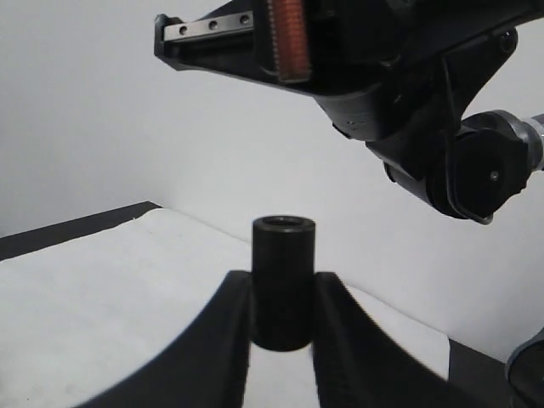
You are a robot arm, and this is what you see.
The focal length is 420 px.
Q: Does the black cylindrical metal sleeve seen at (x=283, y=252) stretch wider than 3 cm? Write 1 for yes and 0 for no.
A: 0
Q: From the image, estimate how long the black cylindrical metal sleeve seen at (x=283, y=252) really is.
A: It's 3 cm long.
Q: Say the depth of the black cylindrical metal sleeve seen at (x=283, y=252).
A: Estimated at 11 cm.
